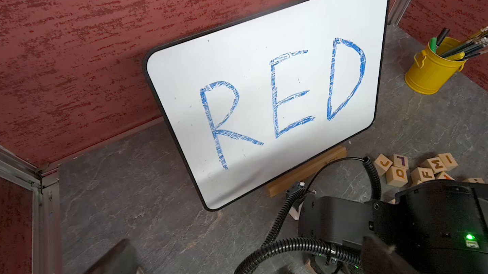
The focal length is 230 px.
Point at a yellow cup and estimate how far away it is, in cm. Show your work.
Location: (432, 70)
Edges: (422, 50), (448, 79)
Span in the image = √((448 − 422)² + (79 − 50)²) = 39 px
Real span ≈ 9.8 cm
Depth = focal length × real span ÷ span in the image = 230 × 9.8 ÷ 39 = 57.8 cm
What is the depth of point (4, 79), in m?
0.397
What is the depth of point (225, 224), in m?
0.471
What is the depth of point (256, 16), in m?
0.315
